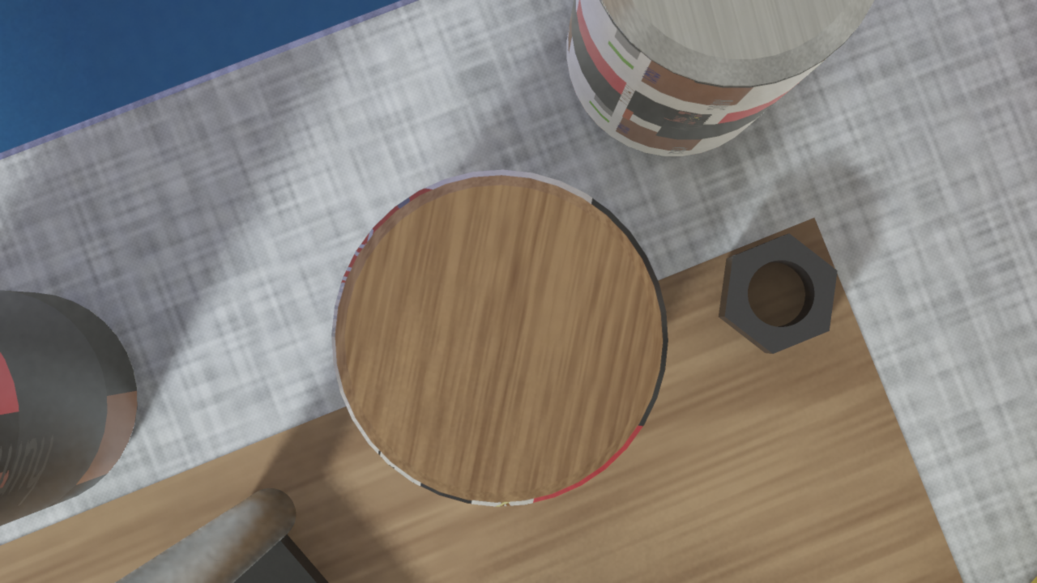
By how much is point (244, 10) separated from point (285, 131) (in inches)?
30.65

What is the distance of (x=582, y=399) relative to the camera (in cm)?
31.1

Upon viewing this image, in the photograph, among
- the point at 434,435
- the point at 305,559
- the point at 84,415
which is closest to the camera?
the point at 434,435

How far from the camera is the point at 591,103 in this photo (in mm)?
406

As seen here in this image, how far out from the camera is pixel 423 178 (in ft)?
1.410

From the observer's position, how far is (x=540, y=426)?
1.020 feet

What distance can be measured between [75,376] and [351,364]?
0.087 m

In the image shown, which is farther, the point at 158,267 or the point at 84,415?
the point at 158,267

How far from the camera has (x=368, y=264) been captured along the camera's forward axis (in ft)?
1.021

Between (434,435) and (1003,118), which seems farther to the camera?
(1003,118)

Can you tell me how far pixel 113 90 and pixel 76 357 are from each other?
84.0 cm

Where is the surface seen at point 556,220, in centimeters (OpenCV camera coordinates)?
(0.7, -1.3, 31.2)

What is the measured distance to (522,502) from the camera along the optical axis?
33.0 centimetres

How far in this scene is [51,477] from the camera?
35.9 cm

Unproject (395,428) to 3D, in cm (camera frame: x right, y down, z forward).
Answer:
(-2.2, 2.5, 31.1)

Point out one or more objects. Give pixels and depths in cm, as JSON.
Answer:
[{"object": "nut", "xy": [813, 283], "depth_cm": 41.5}]

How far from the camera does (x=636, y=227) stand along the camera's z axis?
0.430 metres
